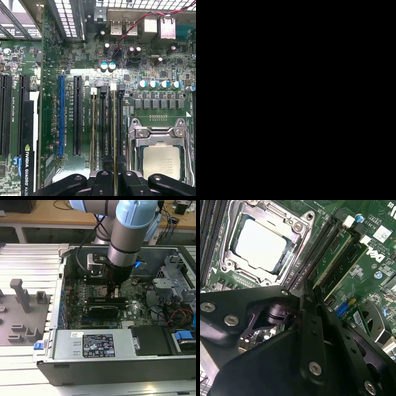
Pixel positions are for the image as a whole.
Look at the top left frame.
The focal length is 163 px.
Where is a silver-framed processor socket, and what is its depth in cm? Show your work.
Position in the image: (161, 152)
Opposite edges: (127, 150), (190, 152)
Apparent size = sqrt((190 - 127)**2 + (152 - 150)**2) = 63 px
True size ~ 7.4 cm
Distance = focal length * true size / apparent size = 163 * 7.4 / 63 = 19.1 cm
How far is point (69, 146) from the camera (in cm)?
18.7
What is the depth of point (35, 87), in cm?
18.8
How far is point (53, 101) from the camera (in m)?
0.149
